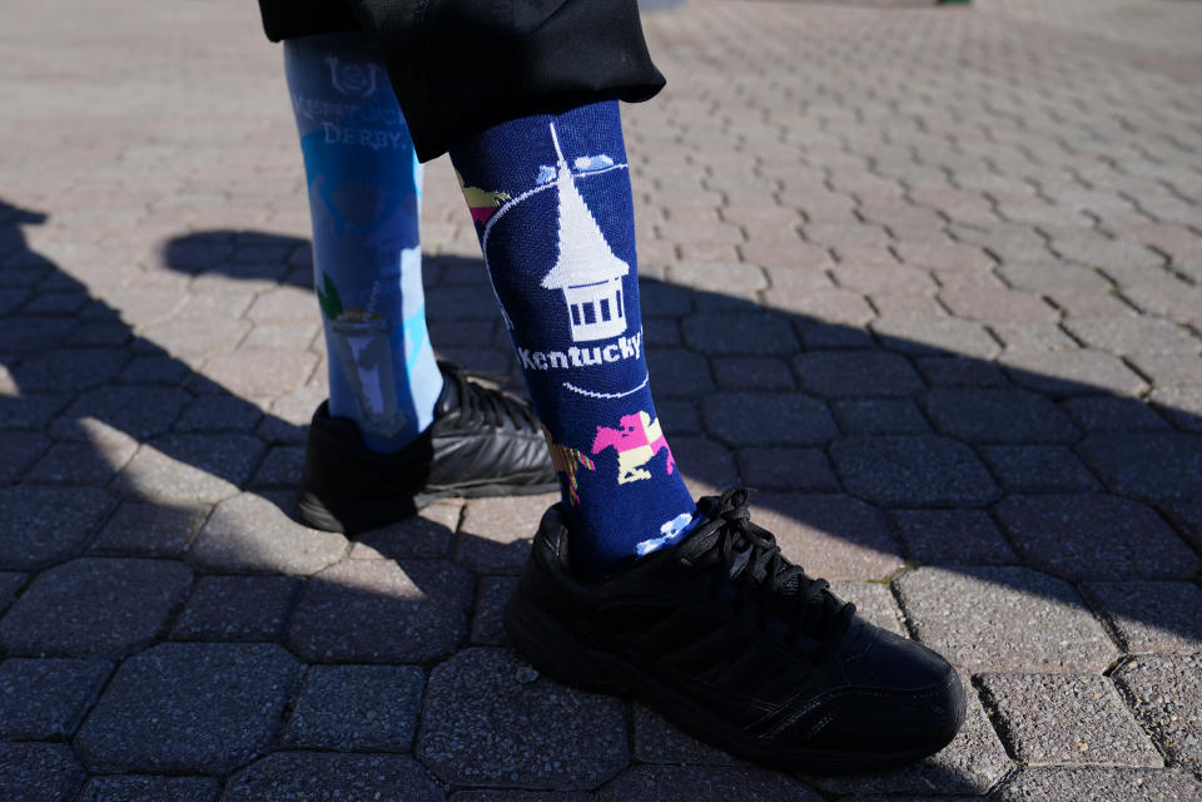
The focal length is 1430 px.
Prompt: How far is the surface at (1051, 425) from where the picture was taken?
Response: 1.190 meters.

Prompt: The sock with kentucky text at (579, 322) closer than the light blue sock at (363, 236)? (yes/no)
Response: Yes.

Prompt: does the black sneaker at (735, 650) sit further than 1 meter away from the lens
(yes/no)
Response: No.

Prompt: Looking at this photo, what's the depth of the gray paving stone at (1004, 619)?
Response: 0.937 meters.

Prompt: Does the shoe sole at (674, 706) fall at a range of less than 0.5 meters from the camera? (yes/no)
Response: No.

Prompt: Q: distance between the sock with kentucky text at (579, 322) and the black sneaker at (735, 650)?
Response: 0.214 meters.

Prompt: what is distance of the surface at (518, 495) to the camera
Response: 1.073 meters.

